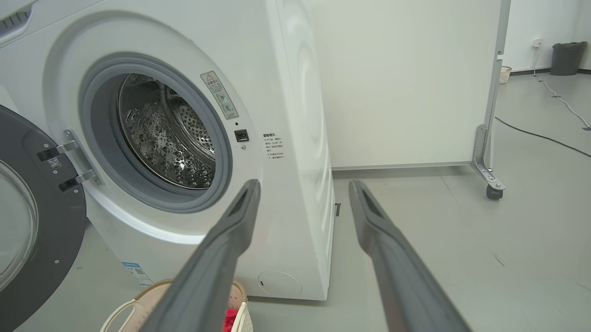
Operator: Report the depth value at the spot at [301, 215].
Robot: 42.9 centimetres
Operator: The spot at [287, 43] is how far from the camera?
Robot: 35.9 centimetres
Operator: What depth would a depth sensor at the camera report for the spot at [58, 120]?
Robot: 45.8 centimetres
Operator: need distance the spot at [120, 258] to the spot at [137, 175]
Robot: 27.8 centimetres
Operator: Who's closer to the camera, the spot at [106, 161] or the spot at [120, 258]?
Robot: the spot at [106, 161]
Operator: Identify the one closer to the camera: the spot at [137, 175] or the spot at [291, 133].
Robot: the spot at [291, 133]
Operator: Estimate the true distance between the spot at [106, 161] and the spot at [291, 133].
Robot: 42.8 centimetres
